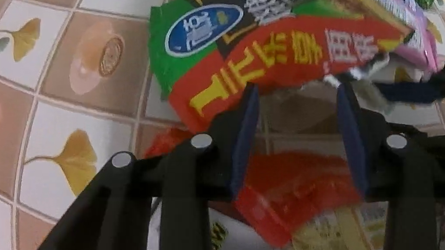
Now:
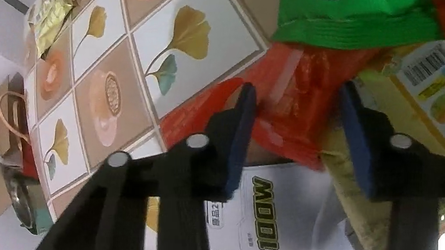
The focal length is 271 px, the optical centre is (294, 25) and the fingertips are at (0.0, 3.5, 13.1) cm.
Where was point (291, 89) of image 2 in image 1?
[291, 192]
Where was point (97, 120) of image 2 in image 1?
[78, 60]
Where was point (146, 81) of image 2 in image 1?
[152, 77]
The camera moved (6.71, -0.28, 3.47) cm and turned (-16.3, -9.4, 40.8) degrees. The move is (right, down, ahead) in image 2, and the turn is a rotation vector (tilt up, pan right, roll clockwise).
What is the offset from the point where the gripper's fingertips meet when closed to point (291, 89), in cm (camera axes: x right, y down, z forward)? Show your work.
Same point in image 1: (291, 192)
Lens distortion: too large to triangulate
Depth ~ 11.1 cm
Right of the camera = (x - centre x) * depth / focal length = (291 - 294) * 11.1 / 271 = -0.1 cm
Down from the camera = (y - centre y) * depth / focal length = (89 - 25) * 11.1 / 271 = 2.6 cm
Offset = (right, down, depth) - fingertips = (-0.1, 2.6, 11.1) - (0.0, 3.5, 13.1) = (-0.1, -0.9, -2.0) cm
Between the fingers? maybe
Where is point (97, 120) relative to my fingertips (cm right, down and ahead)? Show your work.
Same point in image 1: (78, 60)
Lens distortion: too large to triangulate
Depth ~ 18.1 cm
Right of the camera ~ -17.5 cm
Down from the camera ~ 8.4 cm
Offset = (right, down, depth) - fingertips = (-17.5, 8.4, 18.1) - (0.0, 3.5, 13.1) = (-17.5, 4.9, 5.0) cm
Between the fingers? no
